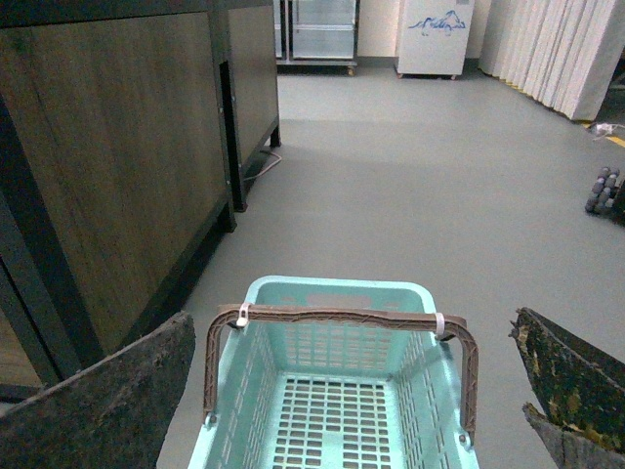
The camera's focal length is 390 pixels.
1. How far does pixel [112, 364] lie from the point of view of this shot? A rough figure will do.
73 mm.
2. Which is more close to camera, pixel [34, 307] or the basket located at [337, 390]?
Pixel [34, 307].
3. Which one is deeper in the image, pixel [64, 291] or pixel [78, 391]?
Pixel [64, 291].
4. camera to pixel [348, 446] distance pls
A rough figure will do.
585 mm.
